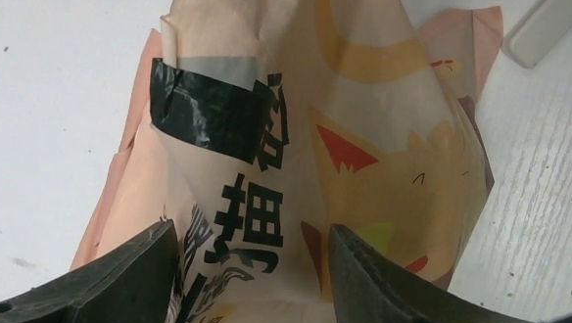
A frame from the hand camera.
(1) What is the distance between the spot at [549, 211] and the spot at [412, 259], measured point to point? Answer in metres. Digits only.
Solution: 0.125
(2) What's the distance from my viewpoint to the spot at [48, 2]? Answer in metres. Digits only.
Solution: 0.345
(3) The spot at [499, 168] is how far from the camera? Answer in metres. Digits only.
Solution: 0.249
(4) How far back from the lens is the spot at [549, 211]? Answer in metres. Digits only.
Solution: 0.242
